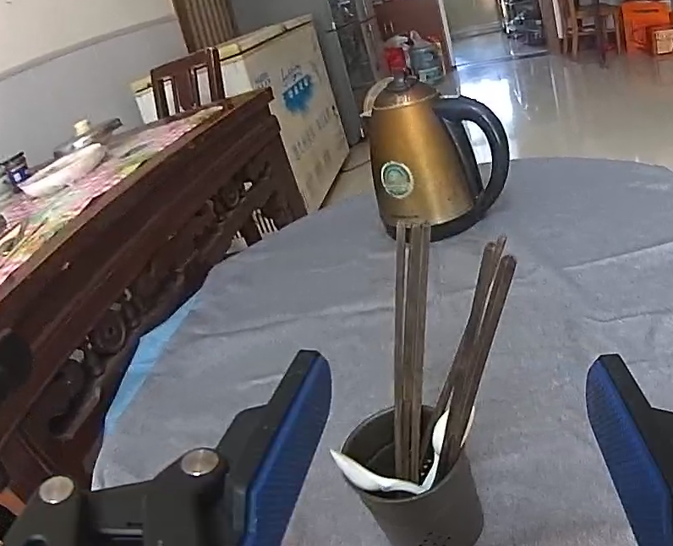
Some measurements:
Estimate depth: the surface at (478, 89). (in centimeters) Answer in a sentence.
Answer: The camera is separated from the surface at (478, 89) by 365.8 cm.
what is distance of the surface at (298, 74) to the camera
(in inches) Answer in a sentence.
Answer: The surface at (298, 74) appears at a camera distance of 93.8 in.
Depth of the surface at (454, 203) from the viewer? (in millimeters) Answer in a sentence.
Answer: The surface at (454, 203) lies at roughly 703 mm from the camera.
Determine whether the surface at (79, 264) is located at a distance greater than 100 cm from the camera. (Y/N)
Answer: N
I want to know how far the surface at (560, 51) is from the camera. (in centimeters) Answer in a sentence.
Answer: The surface at (560, 51) appears at a camera distance of 408.5 cm.
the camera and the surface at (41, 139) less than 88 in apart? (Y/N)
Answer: Y
